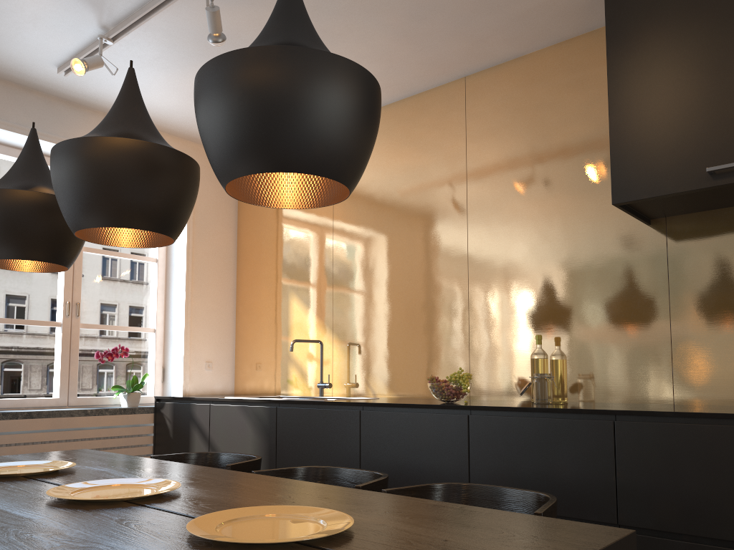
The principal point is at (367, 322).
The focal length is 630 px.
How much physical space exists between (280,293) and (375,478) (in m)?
2.62

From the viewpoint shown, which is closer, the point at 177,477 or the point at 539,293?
the point at 177,477

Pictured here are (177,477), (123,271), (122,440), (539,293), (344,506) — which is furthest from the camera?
(123,271)

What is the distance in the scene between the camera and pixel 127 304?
49992 millimetres

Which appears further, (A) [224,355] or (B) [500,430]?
(A) [224,355]

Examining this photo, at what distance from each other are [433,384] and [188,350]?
228 centimetres

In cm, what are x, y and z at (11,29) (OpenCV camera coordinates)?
(-182, -150, 325)

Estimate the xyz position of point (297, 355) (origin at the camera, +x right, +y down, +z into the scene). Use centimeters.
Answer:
(-50, 24, 453)

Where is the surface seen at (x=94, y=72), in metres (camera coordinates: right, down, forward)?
(-1.59, -1.46, 3.70)

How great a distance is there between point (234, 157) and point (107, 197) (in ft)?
1.92

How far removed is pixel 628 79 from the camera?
104 inches

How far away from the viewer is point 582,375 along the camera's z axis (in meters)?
3.17

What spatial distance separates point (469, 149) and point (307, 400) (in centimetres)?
172

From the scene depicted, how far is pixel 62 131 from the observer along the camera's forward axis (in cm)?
406

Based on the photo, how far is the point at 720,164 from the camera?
7.86ft

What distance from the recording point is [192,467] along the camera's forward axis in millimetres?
2343

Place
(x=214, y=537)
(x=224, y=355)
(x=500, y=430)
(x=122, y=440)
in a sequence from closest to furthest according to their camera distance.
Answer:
(x=214, y=537)
(x=500, y=430)
(x=122, y=440)
(x=224, y=355)

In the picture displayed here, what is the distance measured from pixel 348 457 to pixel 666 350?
5.25ft

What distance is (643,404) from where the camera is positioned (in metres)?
2.82

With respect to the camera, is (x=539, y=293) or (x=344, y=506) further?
(x=539, y=293)

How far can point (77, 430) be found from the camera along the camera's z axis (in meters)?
4.01

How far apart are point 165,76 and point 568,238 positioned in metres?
2.50

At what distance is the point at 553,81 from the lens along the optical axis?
3381 mm
